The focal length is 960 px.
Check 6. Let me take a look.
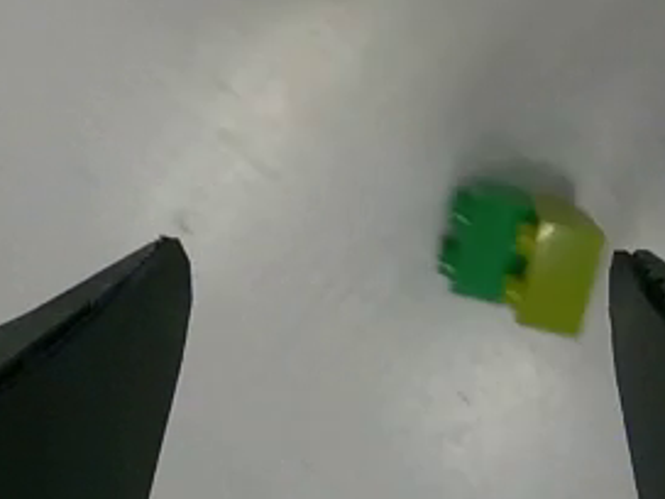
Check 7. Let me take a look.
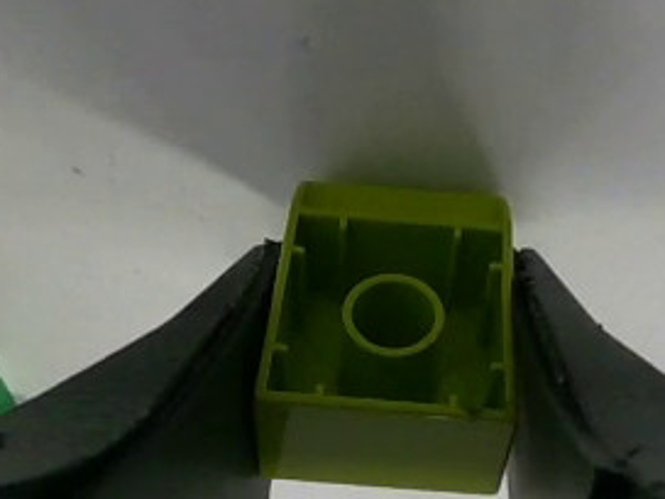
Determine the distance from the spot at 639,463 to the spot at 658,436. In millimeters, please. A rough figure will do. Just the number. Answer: 8
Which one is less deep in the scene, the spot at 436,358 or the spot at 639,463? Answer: spot at 639,463
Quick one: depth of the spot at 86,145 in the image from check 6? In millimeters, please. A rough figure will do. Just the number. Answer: 331
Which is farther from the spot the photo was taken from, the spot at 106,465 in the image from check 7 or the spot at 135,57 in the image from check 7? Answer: spot at 135,57 in the image from check 7
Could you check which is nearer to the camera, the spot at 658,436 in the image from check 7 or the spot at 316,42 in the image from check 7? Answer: spot at 658,436 in the image from check 7
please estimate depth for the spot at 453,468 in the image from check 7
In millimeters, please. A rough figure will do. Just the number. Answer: 126
